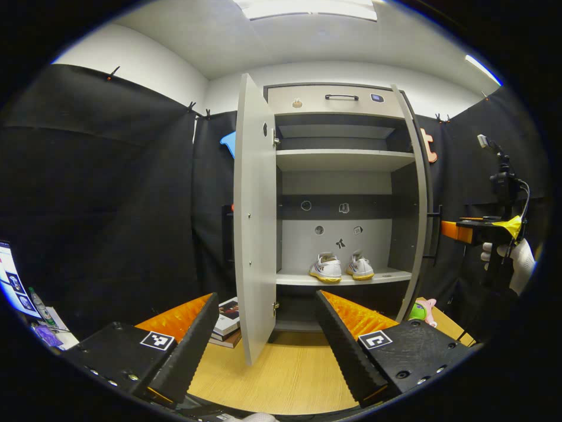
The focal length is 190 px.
From where the camera stands, is the shoe cabinet at <341, 199> or the surface at <419, 288> closer? Reply in plain English. Should be the surface at <419, 288>.
What's the range from the camera to the surface at <249, 106>? Reply in plain English. Estimated at 12.5 inches.
Work out how far the surface at <331, 335> is from the camera's viewpoint. Reply in plain English. That's 3.7 inches.
Check whether the distance from the camera to the surface at <426, 244> exceeds 30 inches. (Y/N) N.
